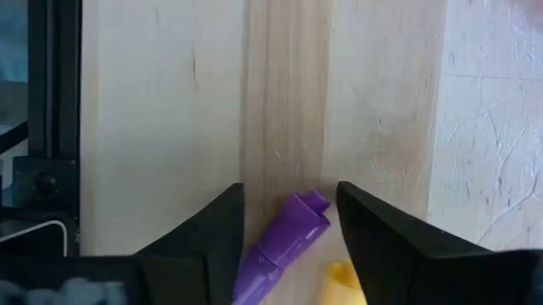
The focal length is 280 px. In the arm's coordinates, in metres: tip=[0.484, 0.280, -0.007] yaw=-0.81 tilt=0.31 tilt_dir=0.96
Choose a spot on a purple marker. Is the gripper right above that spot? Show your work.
Purple marker: pixel (278, 246)
Spot straight below the gripper: (297, 199)
Offset right in the image ≈ -0.007 m
Offset up in the image ≈ -0.015 m
Image right, in the arm's axes = (cos(yaw), sin(yaw)) = (cos(-0.81), sin(-0.81)) = (0.689, -0.724)
Image up, in the arm's axes = (-sin(yaw), cos(yaw)) = (0.724, 0.689)
Move = offset right × image right + offset up × image up = -0.007 × (0.689, -0.724) + (-0.015) × (0.724, 0.689) = (-0.016, -0.005) m
Goal = tip + move = (0.484, 0.280) + (-0.016, -0.005) = (0.468, 0.275) m
Distance to move = √((-0.016)² + (-0.005)²) = 0.017 m
Lined up (within 0.02 m)? 0.017 < 0.02, so yes
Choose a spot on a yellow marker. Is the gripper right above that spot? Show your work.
Yellow marker: pixel (344, 278)
Spot straight below the gripper: (297, 199)
Offset right in the image ≈ 0.018 m
Offset up in the image ≈ -0.029 m
Image right, in the arm's axes = (cos(yaw), sin(yaw)) = (cos(-0.81), sin(-0.81)) = (0.689, -0.724)
Image up, in the arm's axes = (-sin(yaw), cos(yaw)) = (0.724, 0.689)
Move = offset right × image right + offset up × image up = 0.018 × (0.689, -0.724) + (-0.029) × (0.724, 0.689) = (-0.009, -0.033) m
Goal = tip + move = (0.484, 0.280) + (-0.009, -0.033) = (0.475, 0.247) m
Distance to move = √((-0.009)² + (-0.033)²) = 0.034 m
Lined up (within 0.02 m)? 0.034 ≥ 0.02, so no
